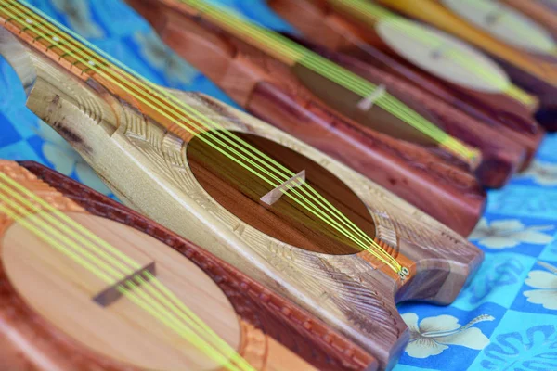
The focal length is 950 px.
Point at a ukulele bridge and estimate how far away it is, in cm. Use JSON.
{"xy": [114, 290], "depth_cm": 62.6}
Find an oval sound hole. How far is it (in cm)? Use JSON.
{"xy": [287, 208], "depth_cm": 75.6}
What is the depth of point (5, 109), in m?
0.83
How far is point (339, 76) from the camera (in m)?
1.01
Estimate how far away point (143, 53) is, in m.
0.98
